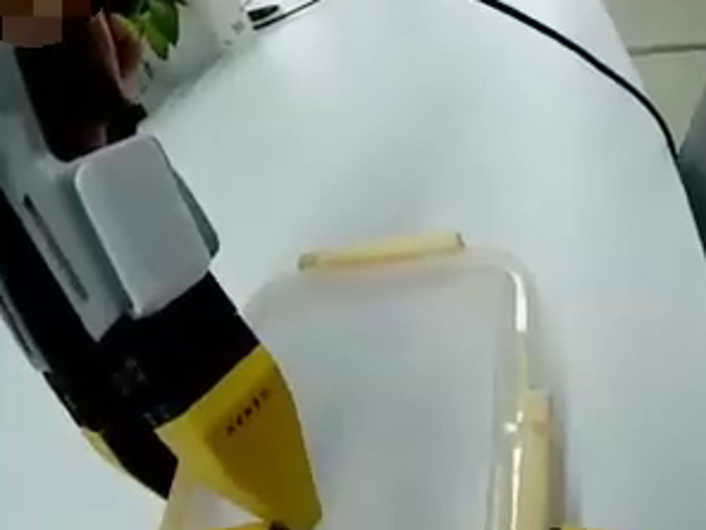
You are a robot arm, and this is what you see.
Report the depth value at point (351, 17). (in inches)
22.8 in
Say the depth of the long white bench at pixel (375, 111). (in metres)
0.391 m
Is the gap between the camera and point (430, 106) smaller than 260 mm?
No
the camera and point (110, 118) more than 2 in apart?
Yes
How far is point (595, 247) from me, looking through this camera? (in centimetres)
22.4 cm
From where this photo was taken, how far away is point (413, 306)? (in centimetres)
24.8 cm
